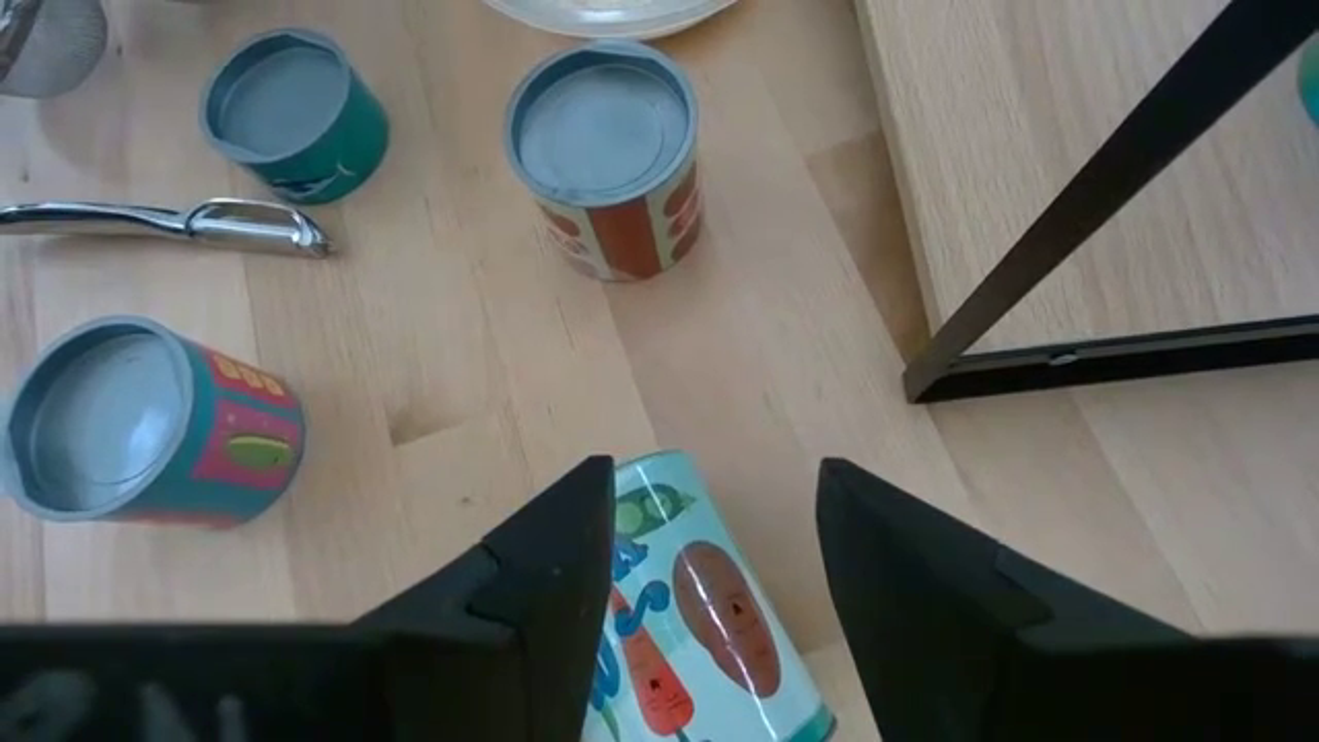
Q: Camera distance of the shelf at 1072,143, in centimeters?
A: That's 20.9 cm.
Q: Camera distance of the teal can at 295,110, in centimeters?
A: That's 26.8 cm.
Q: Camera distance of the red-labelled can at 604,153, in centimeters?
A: That's 21.6 cm.
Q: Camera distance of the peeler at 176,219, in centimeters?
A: That's 27.4 cm.
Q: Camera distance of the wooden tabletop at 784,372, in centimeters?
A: That's 24.3 cm.
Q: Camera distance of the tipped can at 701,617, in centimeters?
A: That's 16.6 cm.
